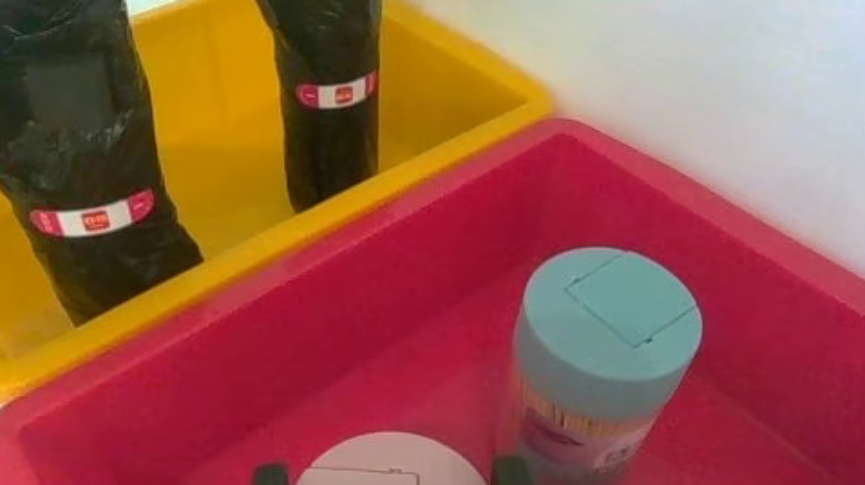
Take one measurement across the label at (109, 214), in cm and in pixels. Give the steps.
Real size ≈ 3.4 cm
Opposite edges: (39, 228), (152, 206)
Size in pixels = √((152 − 39)² + (228 − 206)²) = 115 px
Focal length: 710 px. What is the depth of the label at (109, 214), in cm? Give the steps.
Distance = focal length × real size / size in pixels = 710 × 3.4 / 115 = 21.0 cm
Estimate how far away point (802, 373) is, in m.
0.236
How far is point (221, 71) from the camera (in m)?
0.360
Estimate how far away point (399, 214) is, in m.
0.243
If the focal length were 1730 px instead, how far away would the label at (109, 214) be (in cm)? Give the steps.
Distance = focal length × real size / size in pixels = 1730 × 3.4 / 115 = 51.1 cm
